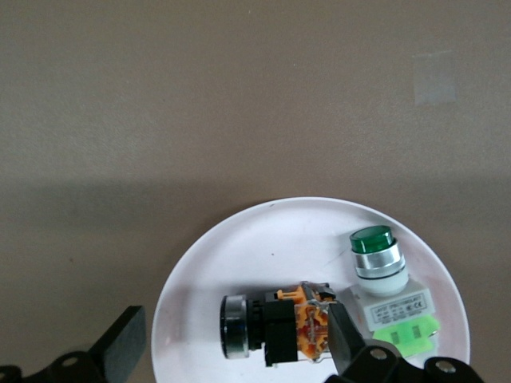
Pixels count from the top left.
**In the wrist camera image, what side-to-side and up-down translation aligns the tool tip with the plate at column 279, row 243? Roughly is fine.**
It needs 2 cm right and 3 cm up.

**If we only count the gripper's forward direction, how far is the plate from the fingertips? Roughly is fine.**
Something like 3 cm.

